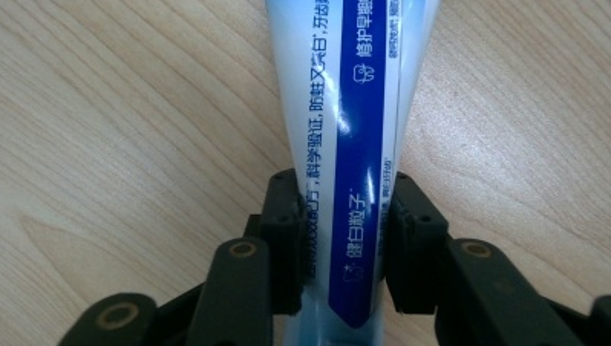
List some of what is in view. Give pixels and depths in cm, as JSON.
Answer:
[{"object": "tube", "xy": [349, 130], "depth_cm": 7.9}]

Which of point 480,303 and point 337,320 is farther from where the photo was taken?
point 337,320

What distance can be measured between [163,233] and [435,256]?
0.327 feet

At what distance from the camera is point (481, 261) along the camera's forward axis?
6.7cm

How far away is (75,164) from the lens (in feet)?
0.417

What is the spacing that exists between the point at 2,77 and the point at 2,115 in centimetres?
1.4

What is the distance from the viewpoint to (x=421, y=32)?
0.265 feet

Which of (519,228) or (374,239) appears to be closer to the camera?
(374,239)

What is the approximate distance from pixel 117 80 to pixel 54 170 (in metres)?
0.044

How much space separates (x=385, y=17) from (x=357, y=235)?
0.051 meters

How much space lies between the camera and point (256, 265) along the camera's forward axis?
66 millimetres

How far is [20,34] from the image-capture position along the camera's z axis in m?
0.123

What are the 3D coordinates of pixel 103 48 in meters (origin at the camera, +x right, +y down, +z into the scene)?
(-0.074, -0.045, 0.121)

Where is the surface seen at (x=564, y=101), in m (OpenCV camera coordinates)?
(0.088, -0.024, 0.111)

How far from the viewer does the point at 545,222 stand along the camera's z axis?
0.116 m

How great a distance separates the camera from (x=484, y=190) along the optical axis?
0.117 meters

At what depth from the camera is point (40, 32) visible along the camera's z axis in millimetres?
122

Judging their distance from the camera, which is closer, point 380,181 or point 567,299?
point 380,181
